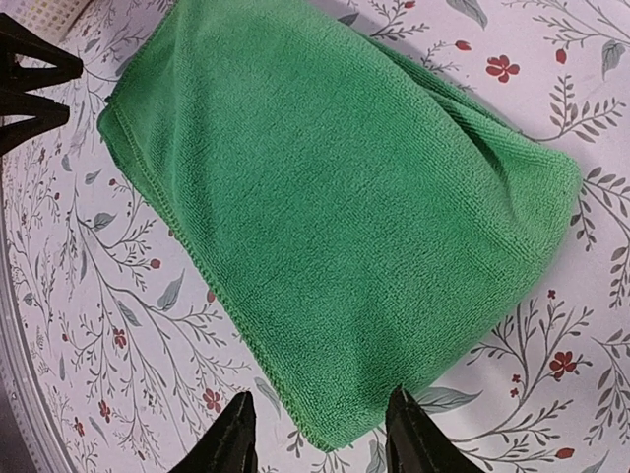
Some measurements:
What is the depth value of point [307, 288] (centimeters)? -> I'd say 14.0 centimeters.
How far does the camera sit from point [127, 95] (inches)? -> Roughly 7.7 inches from the viewpoint.
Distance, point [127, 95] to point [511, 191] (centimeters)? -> Roughly 23.6 centimeters.
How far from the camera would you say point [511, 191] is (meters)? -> About 0.113 meters.
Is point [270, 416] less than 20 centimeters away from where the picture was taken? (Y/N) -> Y.
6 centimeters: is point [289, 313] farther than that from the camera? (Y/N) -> Y.
